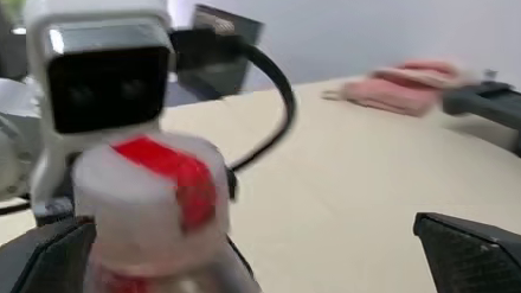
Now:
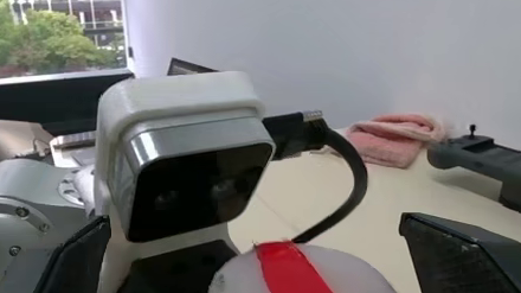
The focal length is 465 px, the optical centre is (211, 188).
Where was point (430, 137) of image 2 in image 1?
[448, 84]
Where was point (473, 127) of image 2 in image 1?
[491, 73]
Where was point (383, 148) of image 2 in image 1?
[399, 96]
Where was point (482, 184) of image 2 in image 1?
[497, 133]
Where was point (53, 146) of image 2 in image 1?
hidden
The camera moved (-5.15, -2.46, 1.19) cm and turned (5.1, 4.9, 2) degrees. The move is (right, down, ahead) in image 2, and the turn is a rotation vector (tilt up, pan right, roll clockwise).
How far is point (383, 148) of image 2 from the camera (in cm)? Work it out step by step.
Match in image 1: (399, 96)
Lens distortion: small
Corrected for the turn = (399, 96) rotated by (-5.1, -4.9, -2) degrees = (350, 135)
Disparity in x = 350 − 383 = -33 px
Pixels from centre = 350 − 211 = 139 px
Depth = (focal length × move right − pixels from centre × move ahead) ÷ disparity = (465 × (-5.15) − 139 × 1.19) ÷ (-33) = (-2394.75 − 165.41) ÷ (-33) = -2560.16 ÷ (-33) = 77.6 cm
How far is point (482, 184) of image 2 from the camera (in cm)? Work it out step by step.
Match in image 1: (497, 133)
Lens distortion: small
Corrected for the turn = (497, 133) rotated by (-5.1, -4.9, -2) degrees = (442, 168)
Disparity in x = 442 − 482 = -40 px
Pixels from centre = 442 − 211 = 231 px
Depth = (focal length × move right − pixels from centre × move ahead) ÷ disparity = (465 × (-5.15) − 231 × 1.19) ÷ (-40) = (-2394.75 − 274.89) ÷ (-40) = -2669.64 ÷ (-40) = 66.7 cm
